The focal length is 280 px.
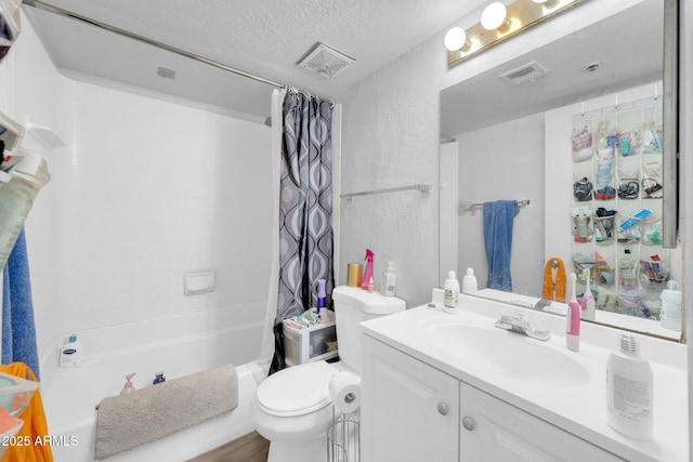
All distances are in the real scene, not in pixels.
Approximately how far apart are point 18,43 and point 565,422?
2.28 meters

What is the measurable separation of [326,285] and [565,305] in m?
1.37

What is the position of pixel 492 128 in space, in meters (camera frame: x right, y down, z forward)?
(0.64, -0.45, 1.23)

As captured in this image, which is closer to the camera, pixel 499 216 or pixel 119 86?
pixel 499 216

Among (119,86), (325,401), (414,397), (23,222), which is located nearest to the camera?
(23,222)

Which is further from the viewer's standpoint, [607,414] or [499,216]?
[499,216]

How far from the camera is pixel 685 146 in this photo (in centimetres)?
40

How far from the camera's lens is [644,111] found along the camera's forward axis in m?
0.86

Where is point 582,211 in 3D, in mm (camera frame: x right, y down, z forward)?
(825, -68, 986)

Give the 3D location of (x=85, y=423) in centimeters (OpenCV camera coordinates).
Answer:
(-108, 80, 117)

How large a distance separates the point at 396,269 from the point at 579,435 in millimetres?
1098

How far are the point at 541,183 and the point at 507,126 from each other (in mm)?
288

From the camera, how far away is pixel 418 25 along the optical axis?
139cm

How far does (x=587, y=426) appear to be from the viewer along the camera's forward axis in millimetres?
554

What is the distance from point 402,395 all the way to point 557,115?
3.76 feet

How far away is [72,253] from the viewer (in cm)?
183

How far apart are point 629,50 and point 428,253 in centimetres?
102

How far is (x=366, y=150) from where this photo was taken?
72.9 inches

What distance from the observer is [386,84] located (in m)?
1.72

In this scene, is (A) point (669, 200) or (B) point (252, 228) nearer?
(A) point (669, 200)

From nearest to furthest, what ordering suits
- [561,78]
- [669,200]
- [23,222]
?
[669,200] < [23,222] < [561,78]

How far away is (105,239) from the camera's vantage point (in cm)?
193

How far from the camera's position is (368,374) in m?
1.04
